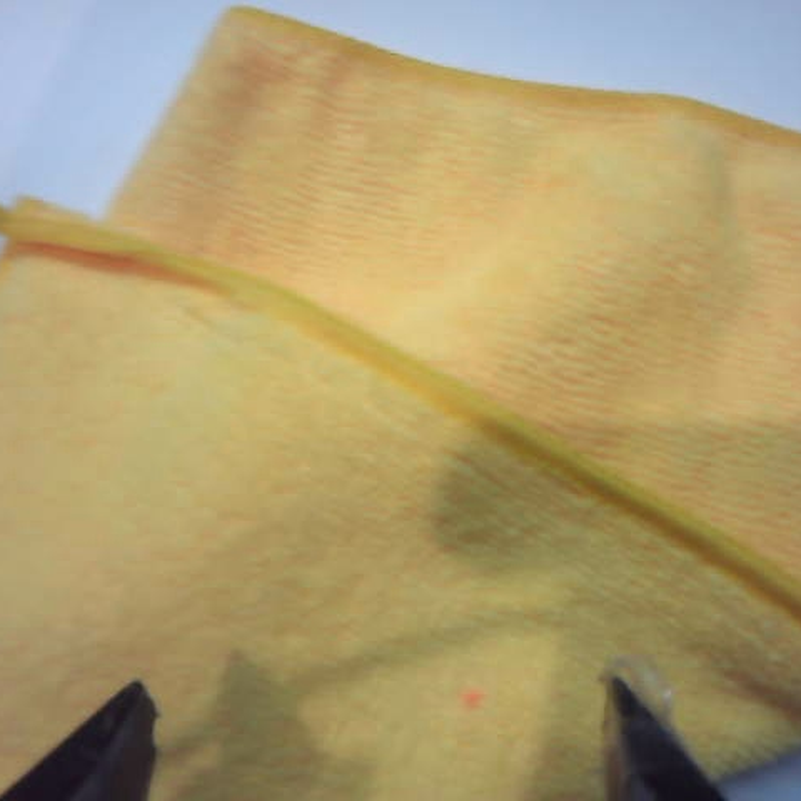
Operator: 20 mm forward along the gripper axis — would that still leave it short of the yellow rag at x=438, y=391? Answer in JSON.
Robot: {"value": true}
